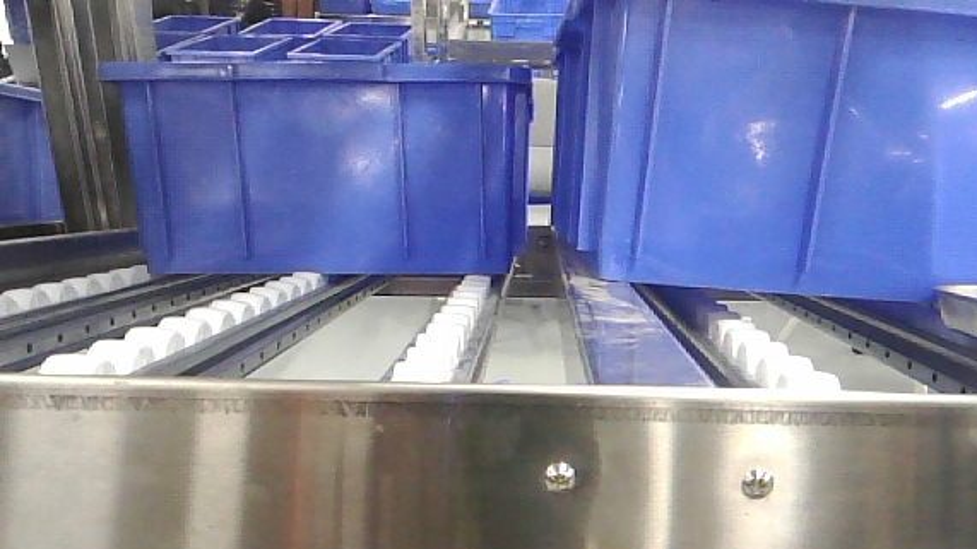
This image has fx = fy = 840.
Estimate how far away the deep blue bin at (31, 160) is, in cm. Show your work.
True size ≈ 15.0 cm
Endpoints: (31, 89), (31, 221)
Apparent size = 221 − 89 = 132 px
Depth = focal length × true size ÷ apparent size = 840 × 15.0 ÷ 132 = 95.5 cm
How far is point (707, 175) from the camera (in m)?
0.500
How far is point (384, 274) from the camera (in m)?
0.756
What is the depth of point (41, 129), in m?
0.980
